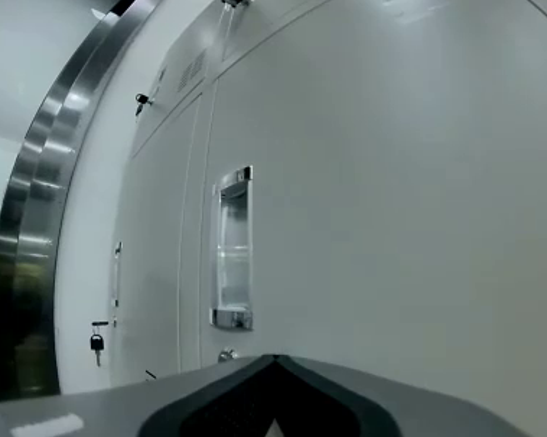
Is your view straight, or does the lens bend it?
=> The lens bends it, so straight edges look curved.
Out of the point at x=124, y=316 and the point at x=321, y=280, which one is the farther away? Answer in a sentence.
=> That would be the point at x=124, y=316.
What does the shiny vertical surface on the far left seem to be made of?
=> Polished metal, perhaps stainless steel.
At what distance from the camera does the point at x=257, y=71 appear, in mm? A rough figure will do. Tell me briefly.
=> Maybe 184 millimeters.
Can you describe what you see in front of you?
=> I see pale grey cabinet doors with recessed handles and keys hanging from locks, with a shiny metal surface on the left and part of my gripper at the bottom.
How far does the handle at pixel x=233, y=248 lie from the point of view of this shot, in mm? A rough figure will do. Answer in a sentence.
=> The camera is 143 millimeters from the handle at pixel x=233, y=248.
